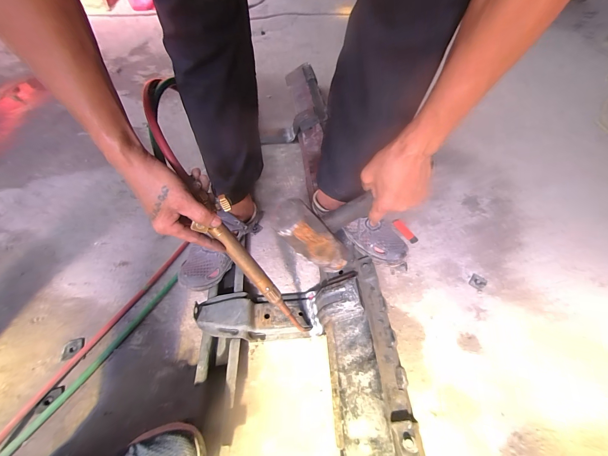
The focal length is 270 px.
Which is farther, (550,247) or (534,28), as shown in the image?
(550,247)

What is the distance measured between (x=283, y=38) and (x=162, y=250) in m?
1.68

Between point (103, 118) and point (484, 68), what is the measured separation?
16.18 inches

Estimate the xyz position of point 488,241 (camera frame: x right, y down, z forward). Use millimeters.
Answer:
(491, 35, 711)

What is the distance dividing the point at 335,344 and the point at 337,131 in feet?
1.26

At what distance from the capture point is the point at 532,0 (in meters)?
0.24

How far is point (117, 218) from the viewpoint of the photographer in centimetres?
72.0

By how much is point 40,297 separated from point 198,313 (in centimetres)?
37.0

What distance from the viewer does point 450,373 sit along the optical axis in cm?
51.8

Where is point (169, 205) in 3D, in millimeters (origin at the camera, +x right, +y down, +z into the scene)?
(-164, -28, 327)

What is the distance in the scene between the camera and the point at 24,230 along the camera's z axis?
68.6 centimetres

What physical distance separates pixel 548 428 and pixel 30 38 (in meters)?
0.88

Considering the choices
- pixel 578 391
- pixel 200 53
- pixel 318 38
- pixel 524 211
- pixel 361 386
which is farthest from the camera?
pixel 318 38

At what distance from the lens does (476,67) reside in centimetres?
28.4

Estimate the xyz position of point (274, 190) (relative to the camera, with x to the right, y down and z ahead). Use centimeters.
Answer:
(-9.0, -11.4, 81.5)

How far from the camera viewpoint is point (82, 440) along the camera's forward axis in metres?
0.43

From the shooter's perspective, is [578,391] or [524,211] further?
[524,211]

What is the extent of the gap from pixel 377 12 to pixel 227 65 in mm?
230

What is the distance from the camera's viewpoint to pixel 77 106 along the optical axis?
273mm

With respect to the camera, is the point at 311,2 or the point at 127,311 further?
the point at 311,2

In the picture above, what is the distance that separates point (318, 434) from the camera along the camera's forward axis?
458 mm

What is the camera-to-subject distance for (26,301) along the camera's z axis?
58.0 cm

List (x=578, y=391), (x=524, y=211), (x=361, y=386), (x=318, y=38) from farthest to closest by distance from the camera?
(x=318, y=38)
(x=524, y=211)
(x=578, y=391)
(x=361, y=386)
